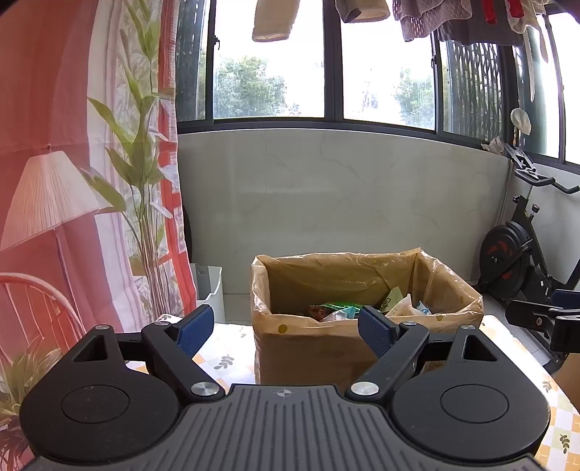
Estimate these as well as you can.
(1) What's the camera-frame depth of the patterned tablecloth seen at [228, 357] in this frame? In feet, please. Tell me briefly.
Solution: Maybe 1.7 ft.
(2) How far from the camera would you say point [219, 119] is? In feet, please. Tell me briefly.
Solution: About 4.8 ft from the camera.
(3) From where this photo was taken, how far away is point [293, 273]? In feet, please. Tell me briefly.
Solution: Estimated at 1.5 ft.
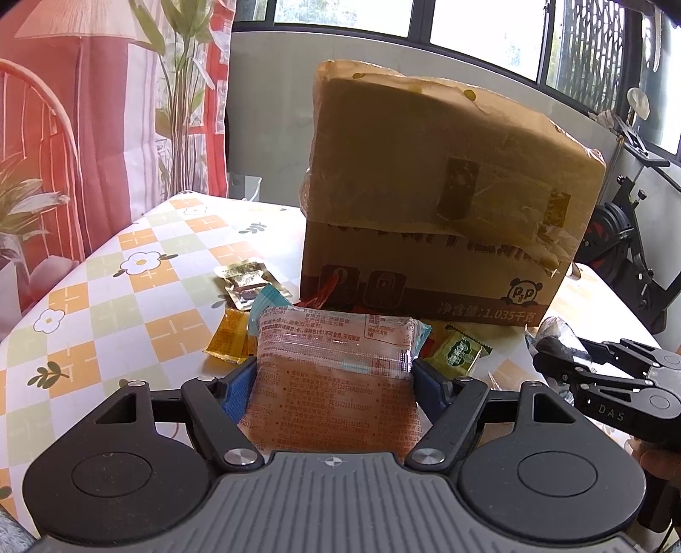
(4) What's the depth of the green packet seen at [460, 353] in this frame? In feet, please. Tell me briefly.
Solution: Maybe 0.9 ft.
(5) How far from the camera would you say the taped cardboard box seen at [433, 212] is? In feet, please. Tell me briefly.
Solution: About 0.8 ft from the camera.
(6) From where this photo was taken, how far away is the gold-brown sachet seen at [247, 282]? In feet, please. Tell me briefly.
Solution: Estimated at 1.1 ft.
